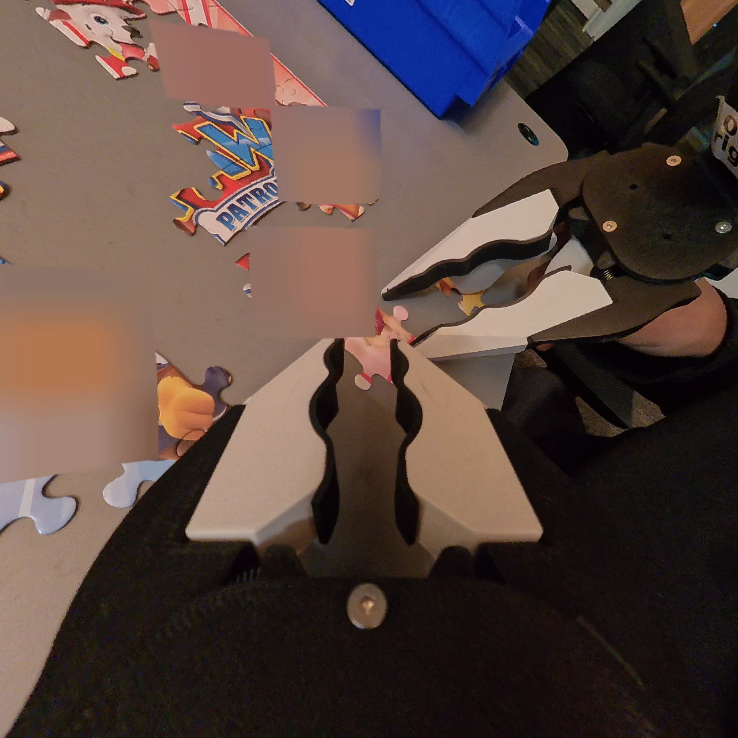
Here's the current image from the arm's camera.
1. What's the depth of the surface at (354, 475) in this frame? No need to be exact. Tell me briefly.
Looks like 16 cm.
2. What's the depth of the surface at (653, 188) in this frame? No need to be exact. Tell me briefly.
Looks like 16 cm.
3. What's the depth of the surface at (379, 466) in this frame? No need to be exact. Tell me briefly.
Looks like 16 cm.
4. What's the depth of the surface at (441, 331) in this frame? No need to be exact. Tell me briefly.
Looks like 17 cm.
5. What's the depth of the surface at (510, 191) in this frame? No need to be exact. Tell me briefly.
Looks like 18 cm.
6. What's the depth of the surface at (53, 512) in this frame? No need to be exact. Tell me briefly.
Looks like 11 cm.
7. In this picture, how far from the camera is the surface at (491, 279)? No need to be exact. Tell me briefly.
About 22 cm.
